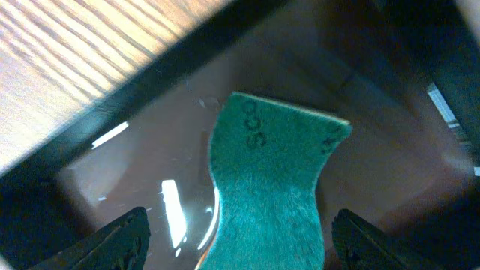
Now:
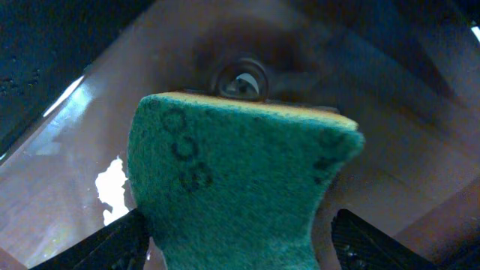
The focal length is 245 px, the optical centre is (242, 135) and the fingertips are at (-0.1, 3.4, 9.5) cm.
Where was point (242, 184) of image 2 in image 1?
[282, 148]
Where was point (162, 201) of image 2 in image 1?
[230, 155]
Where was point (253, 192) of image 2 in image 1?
[287, 153]
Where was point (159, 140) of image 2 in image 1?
[238, 117]
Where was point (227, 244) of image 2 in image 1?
[267, 184]
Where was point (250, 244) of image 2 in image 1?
[280, 187]
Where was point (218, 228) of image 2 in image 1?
[264, 172]
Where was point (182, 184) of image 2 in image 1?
[247, 144]
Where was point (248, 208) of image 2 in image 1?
[283, 162]
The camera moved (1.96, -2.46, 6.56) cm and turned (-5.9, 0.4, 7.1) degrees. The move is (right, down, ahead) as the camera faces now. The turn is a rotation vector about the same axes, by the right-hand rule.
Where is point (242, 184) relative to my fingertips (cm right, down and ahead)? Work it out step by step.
Match in image 1: (282, 148)
Lens distortion: small
Corrected for the turn = (282, 148) rotated by (5.9, -0.4, -7.1) degrees = (280, 118)
Parallax in y = 118 − 184 = -66 px
Pixels from centre = 118 − 135 = -17 px
Depth = (focal length × move down − pixels from centre × move ahead) / parallax = (245 × (-2.46) − (-17) × 6.56) / (-66) = (-602.7 − (-111.52)) / (-66) = -491.18 / (-66) = 7.4 cm
Right of the camera = (x − centre x) × depth / focal length = (242 − 242) × 7.4 / 245 = 0.0 cm
Down from the camera = (y − centre y) × depth / focal length = (184 − 135) × 7.4 / 245 = 1.5 cm
From the fingertips = (right, down, depth) − fingertips = (0.0, 1.5, 7.4) − (-0.1, 3.4, 9.5) = (0.1, -1.9, -2.1) cm
If I closed now, would that point be between the fingertips? no
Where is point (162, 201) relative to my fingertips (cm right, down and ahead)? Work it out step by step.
Match in image 1: (230, 155)
Lens distortion: small
Corrected for the turn = (230, 155) rotated by (5.9, -0.4, -7.1) degrees = (229, 131)
Parallax in y = 131 − 201 = -70 px
Pixels from centre = 131 − 135 = -4 px
Depth = (focal length × move down − pixels from centre × move ahead) / parallax = (245 × (-2.46) − (-4) × 6.56) / (-70) = (-602.7 − (-26.24)) / (-70) = -576.46 / (-70) = 8.2 cm
Right of the camera = (x − centre x) × depth / focal length = (162 − 242) × 8.2 / 245 = -2.7 cm
Down from the camera = (y − centre y) × depth / focal length = (201 − 135) × 8.2 / 245 = 2.2 cm
From the fingertips = (right, down, depth) − fingertips = (-2.7, 2.2, 8.2) − (-0.1, 3.4, 9.5) = (-2.6, -1.2, -1.3) cm
If I closed now, would that point be between the fingertips? maybe
